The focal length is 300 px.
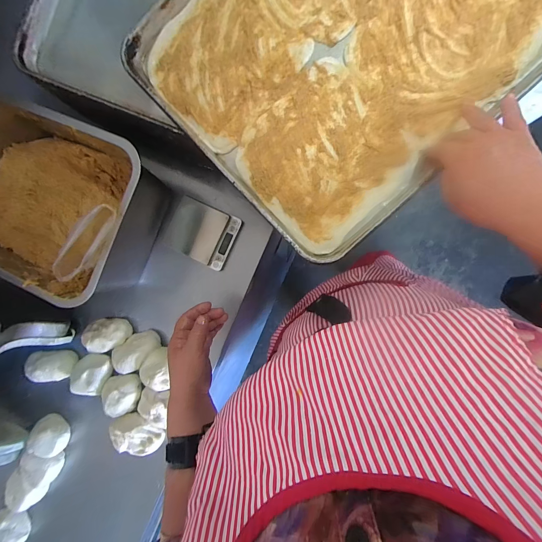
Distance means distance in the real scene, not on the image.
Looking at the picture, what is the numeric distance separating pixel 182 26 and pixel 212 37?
4.6cm

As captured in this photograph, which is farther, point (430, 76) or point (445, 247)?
point (445, 247)

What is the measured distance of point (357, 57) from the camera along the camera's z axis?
36.9 cm

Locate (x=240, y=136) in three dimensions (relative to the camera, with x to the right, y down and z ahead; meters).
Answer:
(-0.039, -0.173, 0.384)

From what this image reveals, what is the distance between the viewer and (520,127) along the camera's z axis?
286mm

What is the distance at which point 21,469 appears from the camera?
0.55 meters

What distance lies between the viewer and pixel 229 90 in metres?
0.39

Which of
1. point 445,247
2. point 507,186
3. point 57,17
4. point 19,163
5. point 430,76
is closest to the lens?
point 507,186

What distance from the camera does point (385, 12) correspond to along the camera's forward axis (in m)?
0.36

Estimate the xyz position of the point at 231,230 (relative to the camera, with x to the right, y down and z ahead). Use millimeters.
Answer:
(-74, -75, 550)

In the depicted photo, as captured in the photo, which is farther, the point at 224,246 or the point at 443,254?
the point at 443,254

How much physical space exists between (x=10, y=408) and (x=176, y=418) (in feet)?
1.45

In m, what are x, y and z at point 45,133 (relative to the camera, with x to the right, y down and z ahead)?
(-0.442, -0.270, 0.585)

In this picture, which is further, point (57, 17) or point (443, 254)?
point (443, 254)

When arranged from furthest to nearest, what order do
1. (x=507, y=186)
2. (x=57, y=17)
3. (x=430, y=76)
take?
(x=57, y=17) > (x=430, y=76) > (x=507, y=186)

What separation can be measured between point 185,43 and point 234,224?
269 mm

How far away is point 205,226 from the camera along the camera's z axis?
618 mm

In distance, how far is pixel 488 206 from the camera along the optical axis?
27.2cm

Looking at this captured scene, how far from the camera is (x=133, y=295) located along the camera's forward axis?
597 millimetres

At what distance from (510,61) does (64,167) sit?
70.1 cm

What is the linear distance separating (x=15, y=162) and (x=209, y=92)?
435mm

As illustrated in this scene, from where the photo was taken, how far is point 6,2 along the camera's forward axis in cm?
71.3

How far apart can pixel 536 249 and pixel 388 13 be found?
1.074ft
